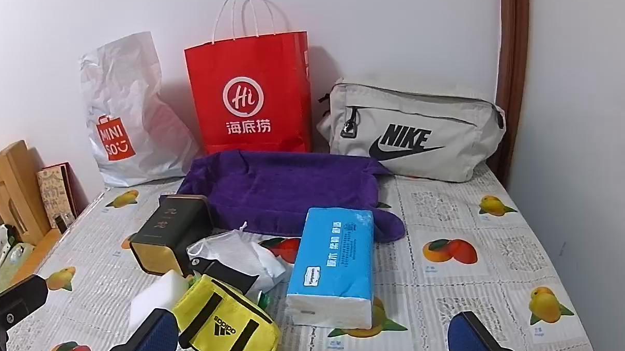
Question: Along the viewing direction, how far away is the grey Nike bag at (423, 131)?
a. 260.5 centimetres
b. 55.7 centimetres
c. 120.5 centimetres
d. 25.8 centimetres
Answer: b.

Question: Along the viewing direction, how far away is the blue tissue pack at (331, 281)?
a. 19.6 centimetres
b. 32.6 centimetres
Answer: b.

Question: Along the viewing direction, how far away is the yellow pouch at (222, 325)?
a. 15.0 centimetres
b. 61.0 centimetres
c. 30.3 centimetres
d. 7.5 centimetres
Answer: c.

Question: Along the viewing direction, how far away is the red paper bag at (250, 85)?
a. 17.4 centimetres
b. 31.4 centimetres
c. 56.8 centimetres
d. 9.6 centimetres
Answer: c.

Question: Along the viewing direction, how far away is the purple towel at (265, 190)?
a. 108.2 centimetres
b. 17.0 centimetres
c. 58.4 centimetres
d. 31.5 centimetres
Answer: c.

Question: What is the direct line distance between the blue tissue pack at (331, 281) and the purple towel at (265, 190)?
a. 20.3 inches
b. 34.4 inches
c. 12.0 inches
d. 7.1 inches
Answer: c.

